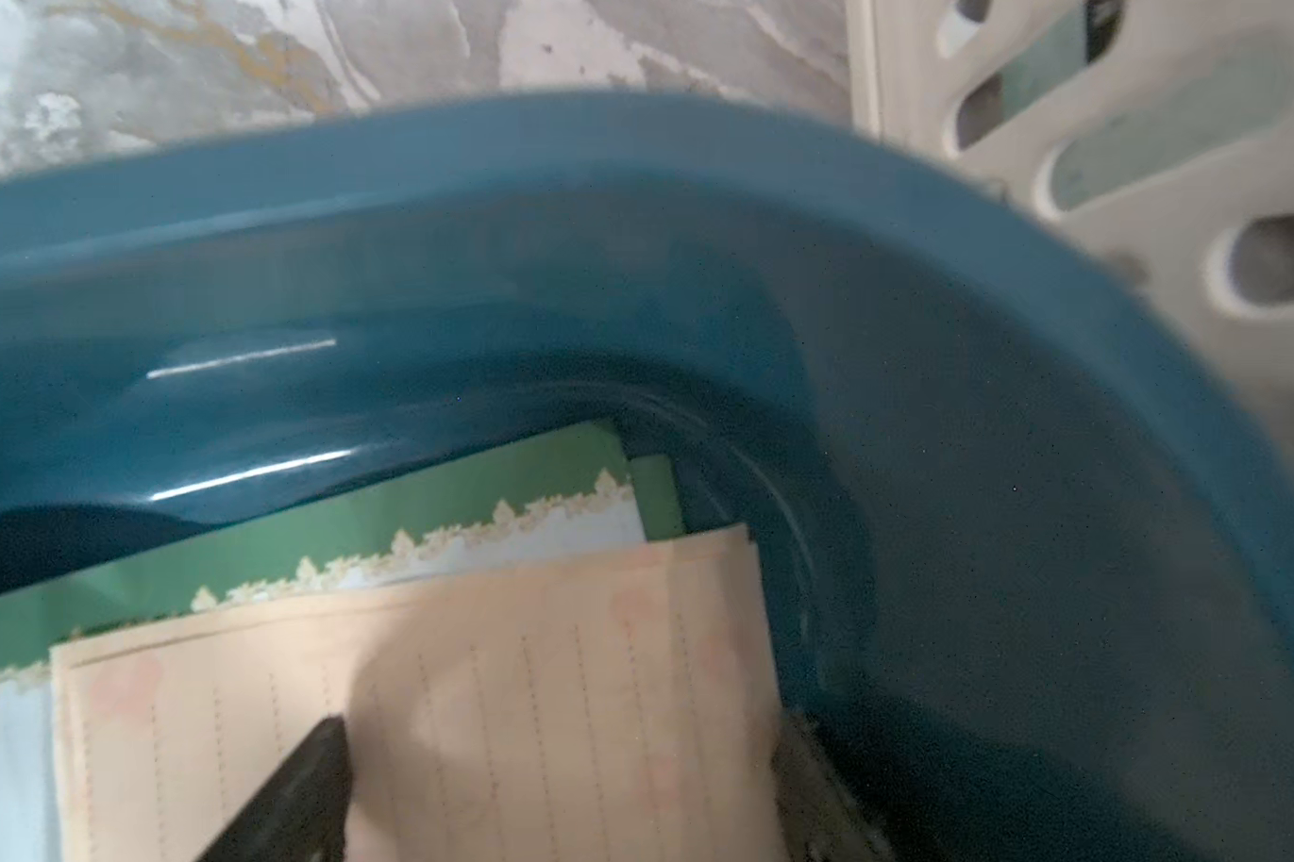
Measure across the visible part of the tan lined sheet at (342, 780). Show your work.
Actual size ~ 10.1 cm
Opposite edges: (61, 805), (772, 744)
Size in the image = sqrt((772 - 61)**2 + (805 - 744)**2) = 714 px
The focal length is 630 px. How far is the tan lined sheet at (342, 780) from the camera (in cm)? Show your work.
Distance = focal length * actual size / size in the image = 630 * 10.1 / 714 = 8.9 cm
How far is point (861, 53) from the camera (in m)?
0.104
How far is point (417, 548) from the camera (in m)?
0.092
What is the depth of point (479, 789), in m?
0.090
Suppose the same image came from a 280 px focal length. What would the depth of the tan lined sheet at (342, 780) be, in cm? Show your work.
Distance = focal length * actual size / size in the image = 280 * 10.1 / 714 = 4.0 cm
